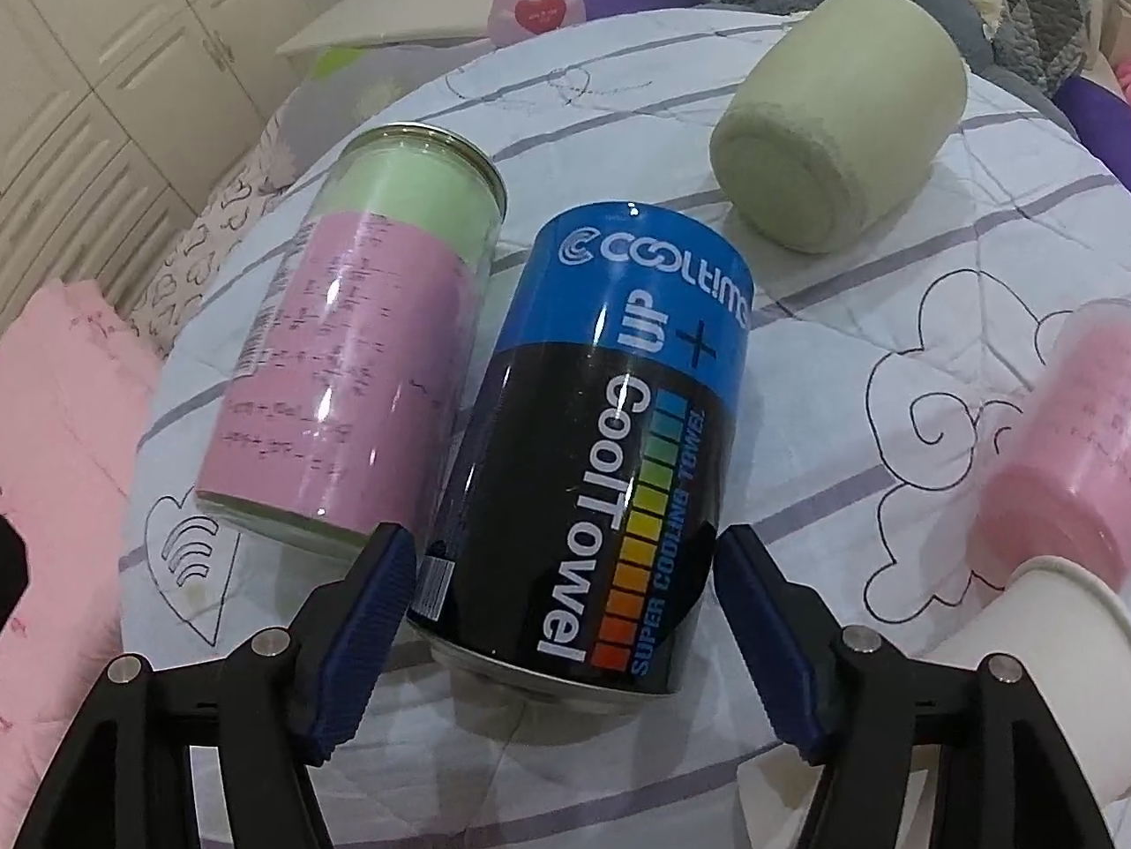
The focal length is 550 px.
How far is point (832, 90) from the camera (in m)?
0.138
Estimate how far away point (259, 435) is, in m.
0.115
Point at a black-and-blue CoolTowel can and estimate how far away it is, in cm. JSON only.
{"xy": [564, 570], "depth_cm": 9.8}
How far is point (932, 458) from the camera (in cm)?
13.9
